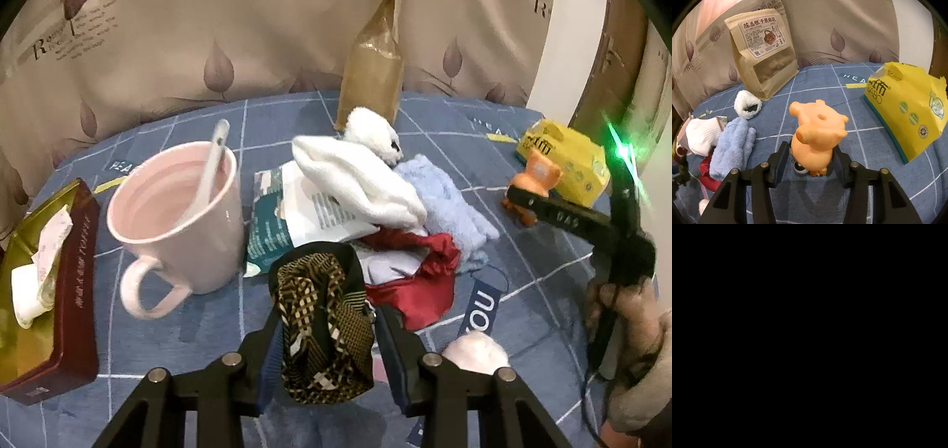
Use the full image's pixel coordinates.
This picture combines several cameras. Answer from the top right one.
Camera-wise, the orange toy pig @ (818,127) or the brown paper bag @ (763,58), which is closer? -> The orange toy pig
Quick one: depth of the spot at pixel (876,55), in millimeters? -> 299 mm
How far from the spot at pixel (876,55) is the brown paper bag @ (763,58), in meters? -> 0.394 m
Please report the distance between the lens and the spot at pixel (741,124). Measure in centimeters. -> 15.4 cm
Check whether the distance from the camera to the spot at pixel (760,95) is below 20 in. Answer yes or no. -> Yes
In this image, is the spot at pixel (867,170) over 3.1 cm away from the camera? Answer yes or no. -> Yes
